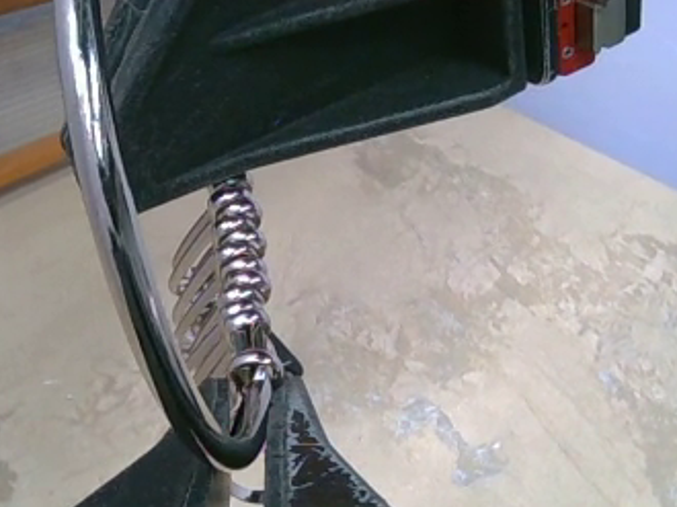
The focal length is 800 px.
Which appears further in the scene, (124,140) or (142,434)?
(142,434)

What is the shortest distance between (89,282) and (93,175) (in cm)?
35.6

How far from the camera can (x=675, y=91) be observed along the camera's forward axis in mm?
649

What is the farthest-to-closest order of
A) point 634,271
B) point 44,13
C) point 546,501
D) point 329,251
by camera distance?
1. point 44,13
2. point 634,271
3. point 329,251
4. point 546,501

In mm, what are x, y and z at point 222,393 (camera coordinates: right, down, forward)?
(-19, 23, 133)

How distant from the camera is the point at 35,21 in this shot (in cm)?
60.8

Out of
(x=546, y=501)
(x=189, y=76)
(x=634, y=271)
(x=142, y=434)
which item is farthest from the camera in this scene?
(x=634, y=271)

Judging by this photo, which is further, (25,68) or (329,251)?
(25,68)

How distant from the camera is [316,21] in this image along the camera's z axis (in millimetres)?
131

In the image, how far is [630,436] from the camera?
17.19 inches

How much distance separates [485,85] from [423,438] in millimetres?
286

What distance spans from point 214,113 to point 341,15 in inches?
1.08

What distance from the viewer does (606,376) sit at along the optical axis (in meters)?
0.47

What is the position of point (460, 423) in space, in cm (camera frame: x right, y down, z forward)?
(6.2, 8.8, 41.4)

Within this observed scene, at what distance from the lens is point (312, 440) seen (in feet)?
0.36

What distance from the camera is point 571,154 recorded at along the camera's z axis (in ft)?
2.14

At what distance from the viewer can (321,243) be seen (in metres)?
0.49

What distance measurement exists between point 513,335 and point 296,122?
35.4 centimetres

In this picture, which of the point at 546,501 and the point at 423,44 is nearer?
the point at 423,44

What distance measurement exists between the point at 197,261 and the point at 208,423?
6.4 centimetres

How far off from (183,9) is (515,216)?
46.7cm

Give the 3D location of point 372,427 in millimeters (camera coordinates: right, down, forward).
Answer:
(16, 87, 398)

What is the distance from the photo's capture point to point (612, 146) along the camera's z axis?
27.38 inches
